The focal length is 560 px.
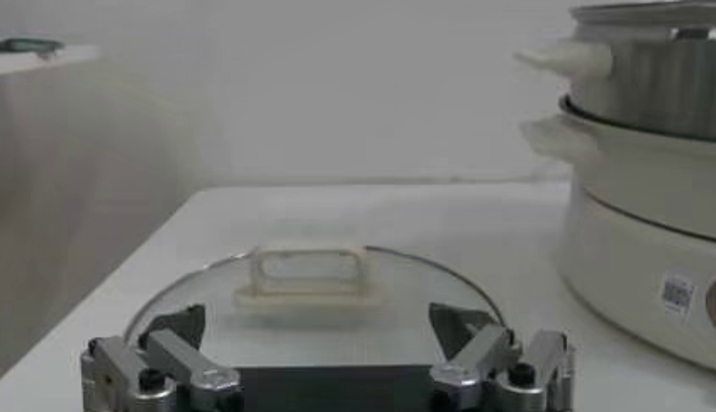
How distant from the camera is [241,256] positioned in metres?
0.540

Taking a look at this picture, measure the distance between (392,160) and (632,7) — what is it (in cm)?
42.1

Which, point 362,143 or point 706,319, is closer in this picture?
point 706,319

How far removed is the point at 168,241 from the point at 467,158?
0.396 metres

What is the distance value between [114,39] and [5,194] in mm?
308

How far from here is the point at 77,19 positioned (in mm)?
713

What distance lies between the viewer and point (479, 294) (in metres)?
0.466

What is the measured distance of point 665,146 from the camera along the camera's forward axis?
34.3cm

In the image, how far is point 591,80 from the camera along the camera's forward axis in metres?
0.394

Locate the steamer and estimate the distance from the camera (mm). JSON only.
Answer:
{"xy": [710, 87], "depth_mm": 319}

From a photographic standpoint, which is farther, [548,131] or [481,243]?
[481,243]

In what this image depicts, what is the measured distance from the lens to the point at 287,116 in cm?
74.4

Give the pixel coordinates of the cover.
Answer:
[302, 275]

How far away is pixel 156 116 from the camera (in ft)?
2.464

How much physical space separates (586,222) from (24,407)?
406 mm

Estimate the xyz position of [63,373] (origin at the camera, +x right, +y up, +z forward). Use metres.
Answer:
(-0.207, -0.118, 0.373)

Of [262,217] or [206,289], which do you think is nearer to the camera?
[206,289]

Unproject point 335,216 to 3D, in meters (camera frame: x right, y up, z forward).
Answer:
(-0.029, -0.012, 0.653)

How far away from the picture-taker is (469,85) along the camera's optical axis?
2.367ft
